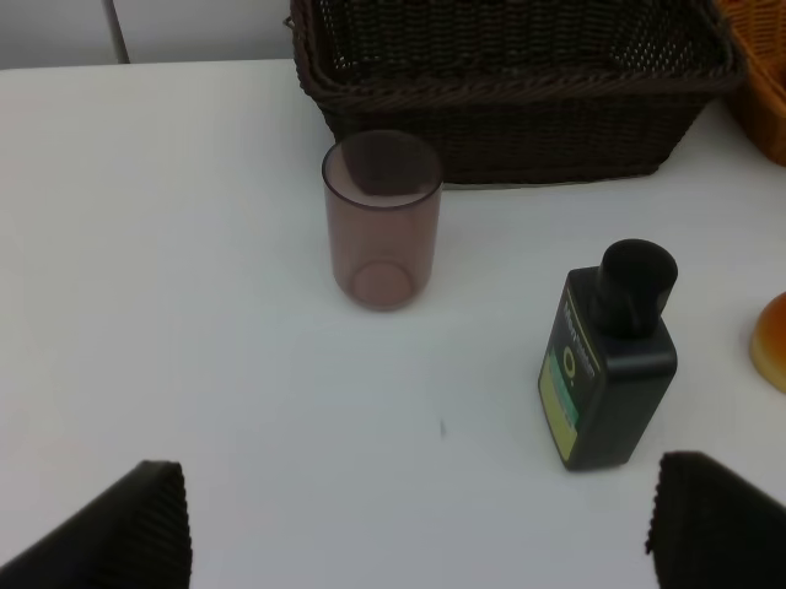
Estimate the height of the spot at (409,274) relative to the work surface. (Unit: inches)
1.3 inches
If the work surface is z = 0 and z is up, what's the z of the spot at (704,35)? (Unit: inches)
3.4 inches
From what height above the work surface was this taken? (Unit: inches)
14.6 inches
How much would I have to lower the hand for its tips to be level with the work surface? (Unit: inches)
10.1 inches
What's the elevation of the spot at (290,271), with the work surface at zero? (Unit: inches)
0.0 inches
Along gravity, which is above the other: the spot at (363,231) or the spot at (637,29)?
the spot at (363,231)
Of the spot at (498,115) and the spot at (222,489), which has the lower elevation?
the spot at (222,489)
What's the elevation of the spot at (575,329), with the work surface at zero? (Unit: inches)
3.4 inches
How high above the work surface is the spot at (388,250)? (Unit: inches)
2.4 inches
